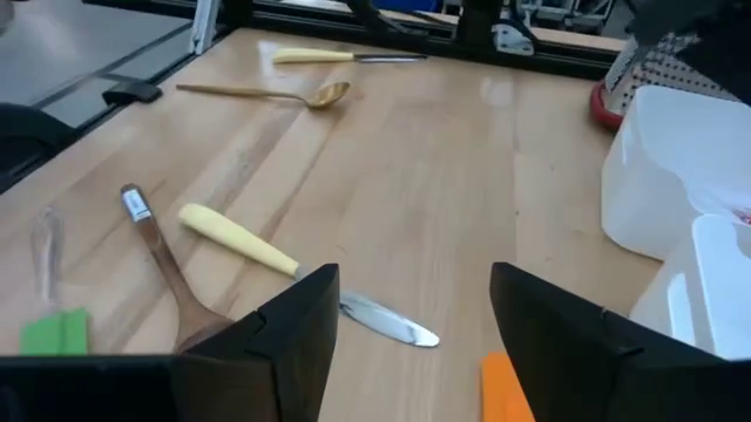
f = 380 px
On which side, left or right, of the fingers is the white bin at (676, 138)?
Right.
How big is the sideways gap from the hand to the cream-handled knife at (202, 218), and which way (inches)?
5.6 inches left.
How far forward along the gripper's axis does the cream-handled knife at (202, 218) sit relative to the gripper's fingertips (inches)?
6.8 inches.
how far ahead along the gripper direction is the white bin at (676, 138)
[inches]
10.1 inches.
